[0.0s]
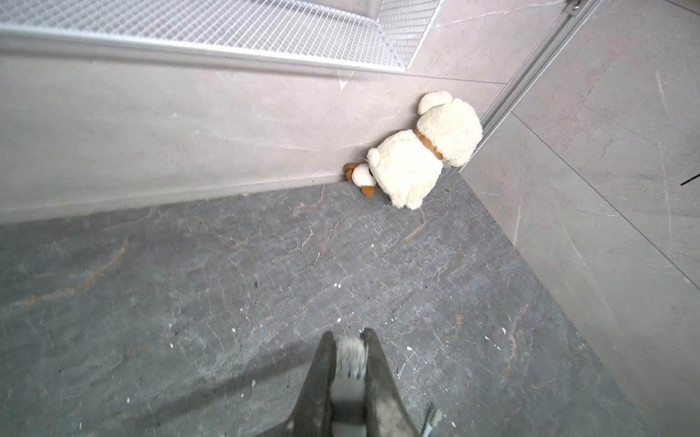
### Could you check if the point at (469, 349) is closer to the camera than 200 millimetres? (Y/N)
N

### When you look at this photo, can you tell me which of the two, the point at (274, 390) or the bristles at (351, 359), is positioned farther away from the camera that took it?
the point at (274, 390)

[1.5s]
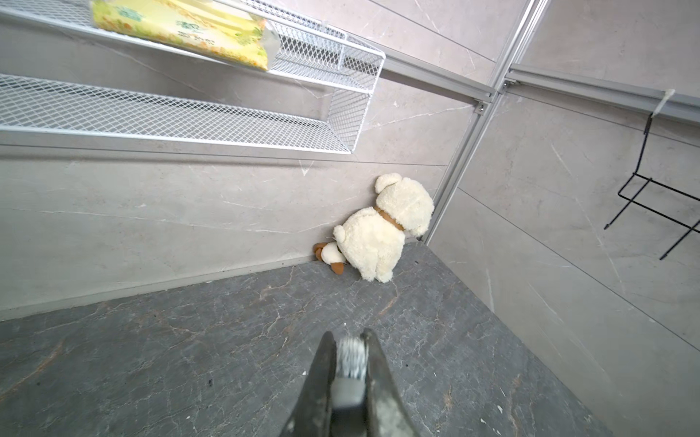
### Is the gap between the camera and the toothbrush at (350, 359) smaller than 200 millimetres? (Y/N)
Y

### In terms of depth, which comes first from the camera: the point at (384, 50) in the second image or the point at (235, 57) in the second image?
the point at (235, 57) in the second image

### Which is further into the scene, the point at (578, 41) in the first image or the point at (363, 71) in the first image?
the point at (578, 41) in the first image

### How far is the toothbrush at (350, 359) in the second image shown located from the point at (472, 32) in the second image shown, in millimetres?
roughly 622 millimetres

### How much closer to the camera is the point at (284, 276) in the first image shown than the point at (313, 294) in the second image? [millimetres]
94 millimetres

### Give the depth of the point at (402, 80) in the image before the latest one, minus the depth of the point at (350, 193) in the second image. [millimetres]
-111 millimetres

